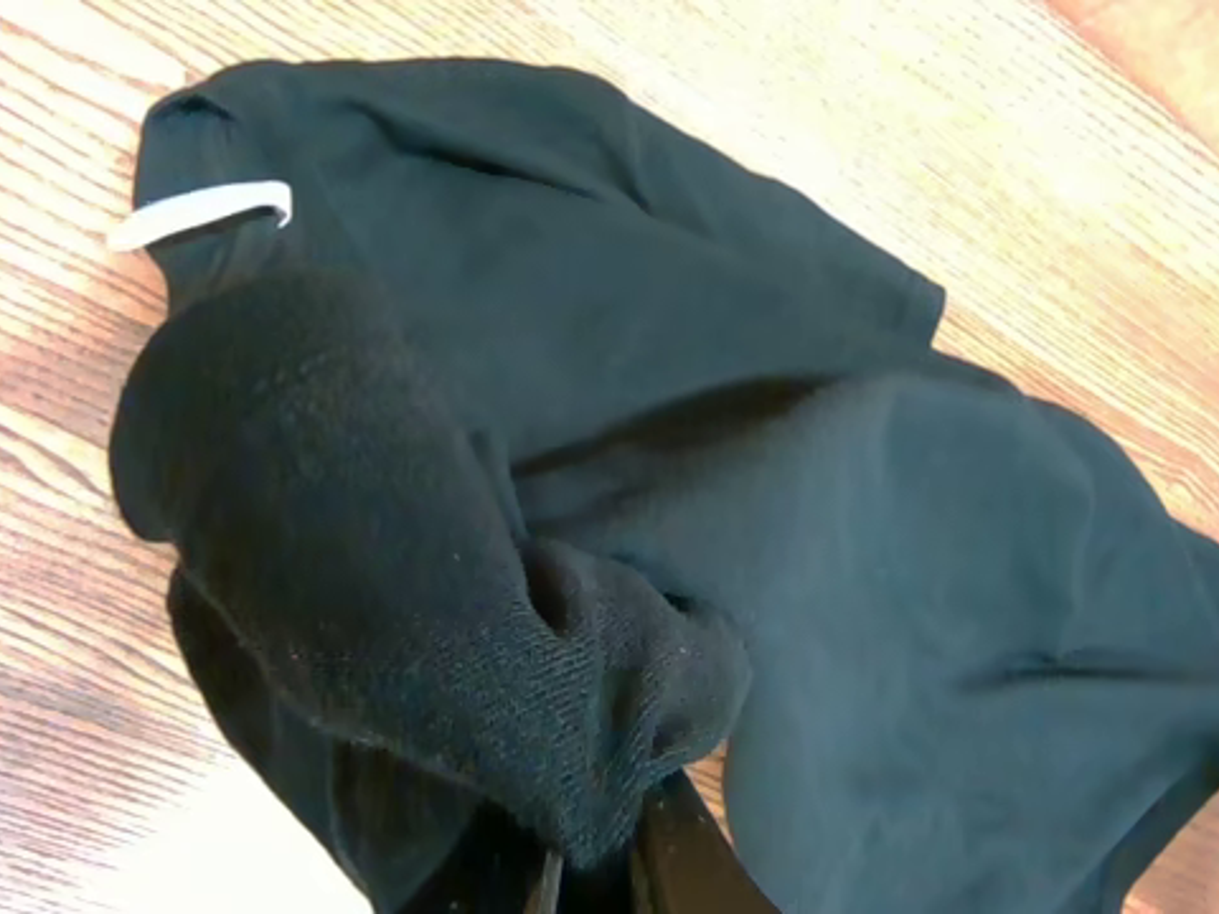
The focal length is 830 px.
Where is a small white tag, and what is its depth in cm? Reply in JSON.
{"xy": [201, 217], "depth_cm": 25.9}
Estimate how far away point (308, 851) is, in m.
0.279
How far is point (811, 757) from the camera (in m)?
0.341
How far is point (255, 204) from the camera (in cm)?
26.4
